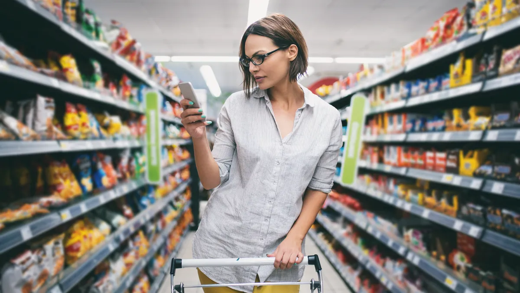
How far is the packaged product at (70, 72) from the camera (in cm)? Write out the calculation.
Edge pixels: (66, 54), (78, 85)
True span ≈ 18.2 cm
Span in pixels = √((78 − 66)² + (85 − 54)²) = 33 px
Focal length ≈ 310 px
Distance from the camera = focal length × true span ÷ span in pixels = 310 × 18.2 ÷ 33 = 171.0 cm
